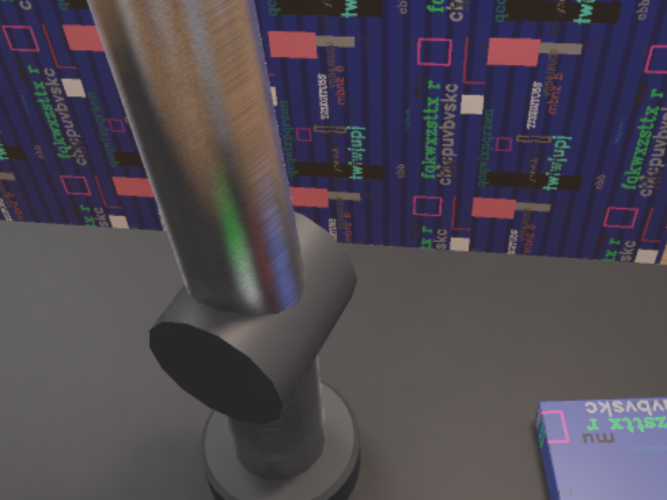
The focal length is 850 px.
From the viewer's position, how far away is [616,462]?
58.3 cm

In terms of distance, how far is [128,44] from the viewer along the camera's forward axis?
324 mm

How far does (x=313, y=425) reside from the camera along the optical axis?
55.0 centimetres

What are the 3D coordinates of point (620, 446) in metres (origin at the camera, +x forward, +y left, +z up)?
(0.590, -0.195, -0.133)

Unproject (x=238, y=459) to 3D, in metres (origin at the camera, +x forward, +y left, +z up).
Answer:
(0.585, 0.065, -0.143)

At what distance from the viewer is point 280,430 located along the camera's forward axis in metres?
0.526

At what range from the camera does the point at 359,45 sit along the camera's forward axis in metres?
0.956

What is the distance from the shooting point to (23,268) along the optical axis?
757 mm

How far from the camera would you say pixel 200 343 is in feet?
1.457

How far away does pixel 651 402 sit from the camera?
2.005 feet

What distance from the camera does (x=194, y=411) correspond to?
653 mm

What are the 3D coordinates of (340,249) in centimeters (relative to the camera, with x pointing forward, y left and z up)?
(48.6, -0.4, 0.0)
